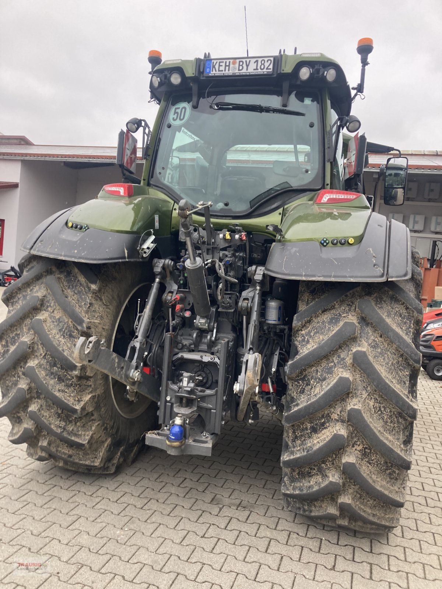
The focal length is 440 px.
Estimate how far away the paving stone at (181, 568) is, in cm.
205.3
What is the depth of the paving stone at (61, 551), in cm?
213.3
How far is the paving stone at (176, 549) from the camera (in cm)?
218.2
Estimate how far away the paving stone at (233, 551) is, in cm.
220.3
